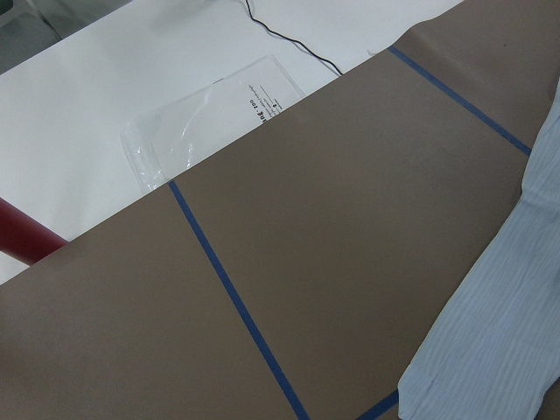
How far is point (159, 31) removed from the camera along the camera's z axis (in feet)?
3.138

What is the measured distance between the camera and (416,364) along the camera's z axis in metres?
0.413

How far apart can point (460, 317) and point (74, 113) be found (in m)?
0.838

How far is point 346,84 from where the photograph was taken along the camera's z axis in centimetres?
61.9

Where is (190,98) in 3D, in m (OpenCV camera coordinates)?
(-0.183, -0.231, 0.825)

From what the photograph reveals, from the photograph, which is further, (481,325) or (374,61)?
(374,61)

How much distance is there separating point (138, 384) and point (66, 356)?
0.108 meters

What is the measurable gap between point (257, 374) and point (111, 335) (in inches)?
7.54

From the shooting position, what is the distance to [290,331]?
0.456 metres

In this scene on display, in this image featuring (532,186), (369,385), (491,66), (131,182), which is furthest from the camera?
(131,182)

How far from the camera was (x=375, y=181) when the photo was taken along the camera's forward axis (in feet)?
1.730

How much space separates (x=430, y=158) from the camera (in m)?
0.527

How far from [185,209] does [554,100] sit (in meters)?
0.514

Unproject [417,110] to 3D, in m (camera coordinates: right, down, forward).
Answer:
(0.192, -0.142, 0.569)

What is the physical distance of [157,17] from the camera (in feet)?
3.243

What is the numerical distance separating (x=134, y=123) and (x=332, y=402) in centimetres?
65.4

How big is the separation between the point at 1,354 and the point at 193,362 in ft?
0.856

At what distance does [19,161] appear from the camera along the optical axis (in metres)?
0.834

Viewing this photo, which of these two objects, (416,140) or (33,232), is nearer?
(416,140)

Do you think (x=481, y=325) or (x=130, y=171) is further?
(x=130, y=171)

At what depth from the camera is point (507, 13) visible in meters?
0.626

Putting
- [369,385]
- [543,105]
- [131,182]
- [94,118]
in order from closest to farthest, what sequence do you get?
[369,385] → [543,105] → [131,182] → [94,118]

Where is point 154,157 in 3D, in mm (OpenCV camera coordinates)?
(-237, -104, 767)
